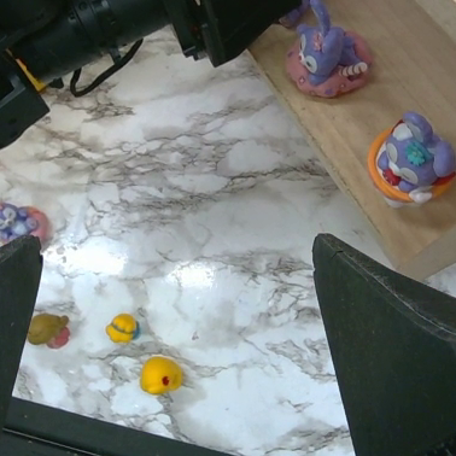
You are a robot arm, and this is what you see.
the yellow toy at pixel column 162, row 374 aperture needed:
4.3 cm
